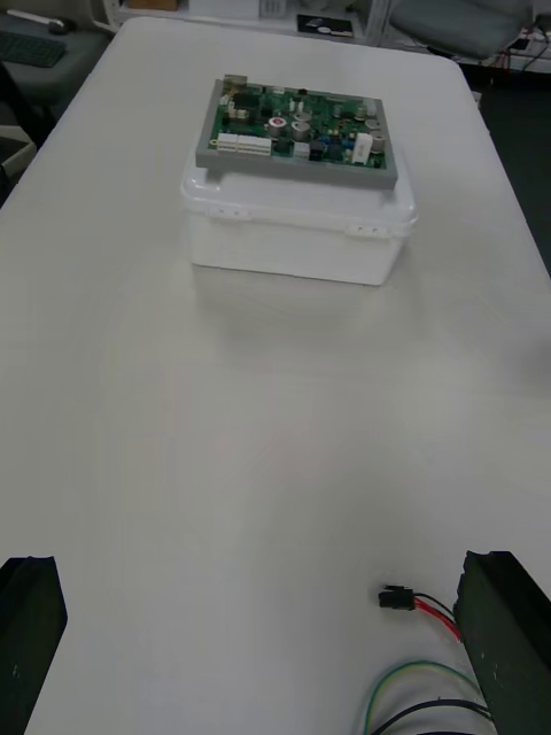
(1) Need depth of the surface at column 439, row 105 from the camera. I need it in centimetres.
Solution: 88.7 centimetres
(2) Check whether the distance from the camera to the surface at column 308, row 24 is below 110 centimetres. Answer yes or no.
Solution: no
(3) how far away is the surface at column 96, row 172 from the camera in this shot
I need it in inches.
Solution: 25.3 inches
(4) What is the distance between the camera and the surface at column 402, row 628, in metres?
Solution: 0.340 metres
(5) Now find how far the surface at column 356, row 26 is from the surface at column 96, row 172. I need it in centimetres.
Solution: 260.0 centimetres
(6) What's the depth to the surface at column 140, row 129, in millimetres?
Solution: 723 millimetres
